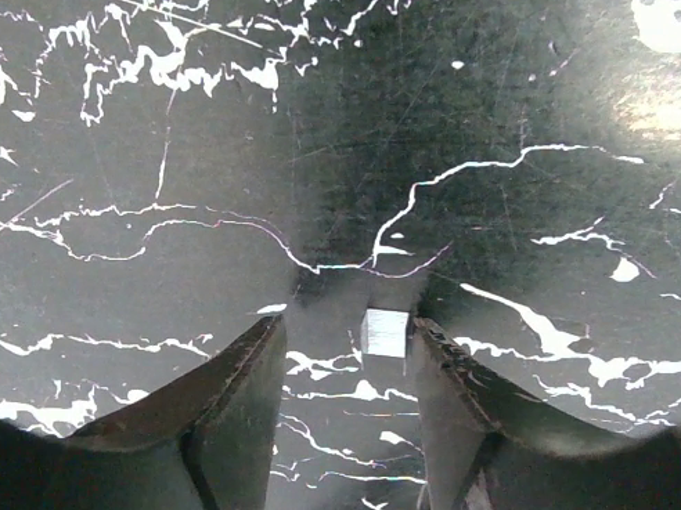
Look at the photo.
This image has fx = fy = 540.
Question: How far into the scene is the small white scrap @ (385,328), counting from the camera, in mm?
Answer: 153

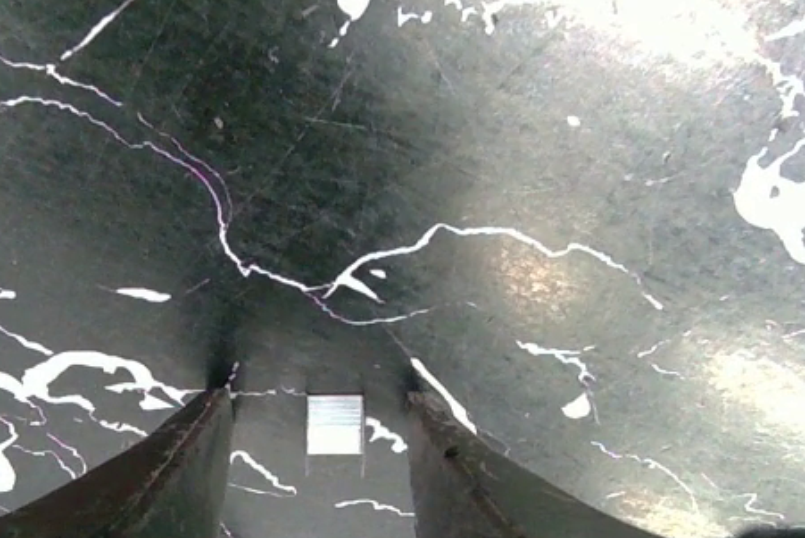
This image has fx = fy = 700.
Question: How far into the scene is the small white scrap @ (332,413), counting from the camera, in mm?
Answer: 152

